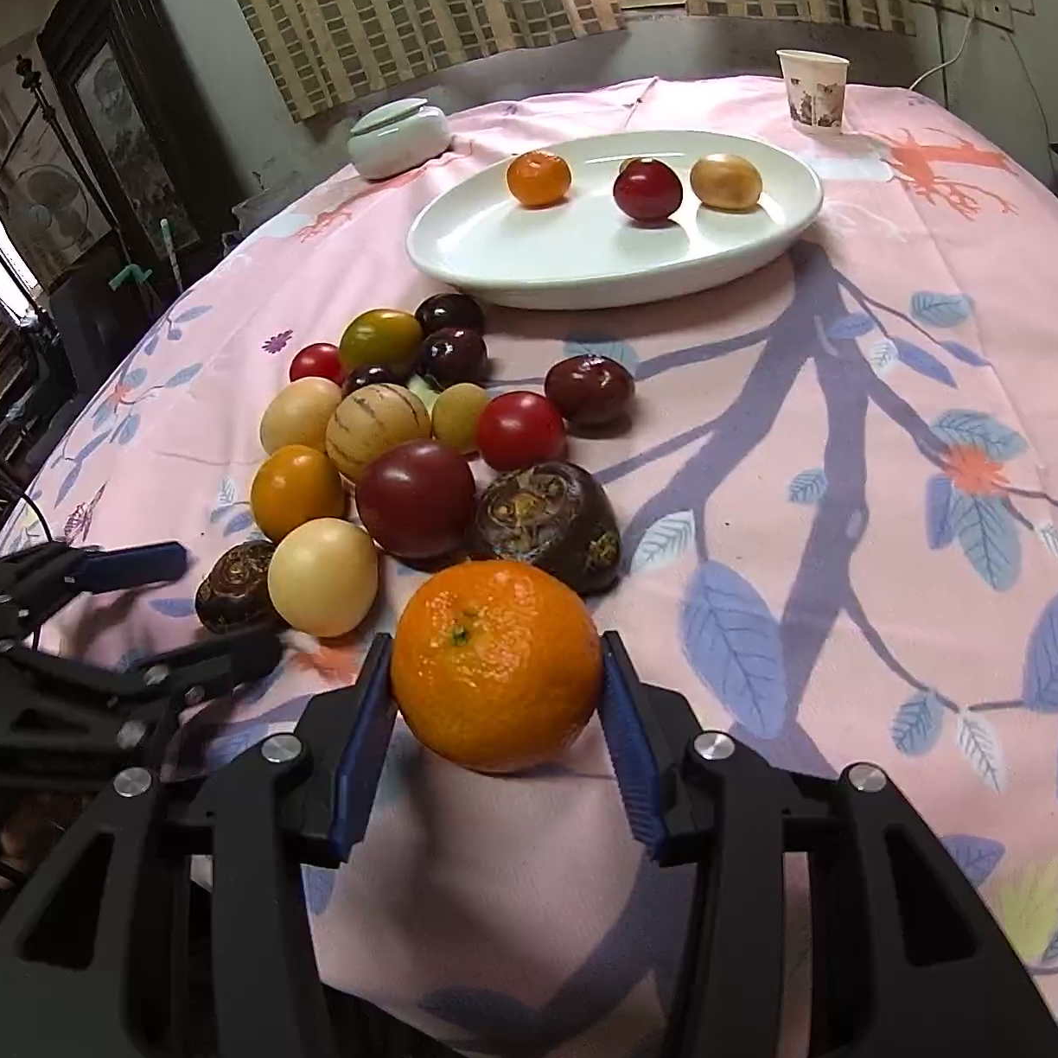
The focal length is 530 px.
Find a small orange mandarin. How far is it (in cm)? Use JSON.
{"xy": [495, 651], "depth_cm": 9.6}
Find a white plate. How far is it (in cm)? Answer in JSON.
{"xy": [576, 253], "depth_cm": 27.7}
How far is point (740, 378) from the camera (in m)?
0.191
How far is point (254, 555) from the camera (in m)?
0.184
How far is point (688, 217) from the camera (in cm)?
27.0
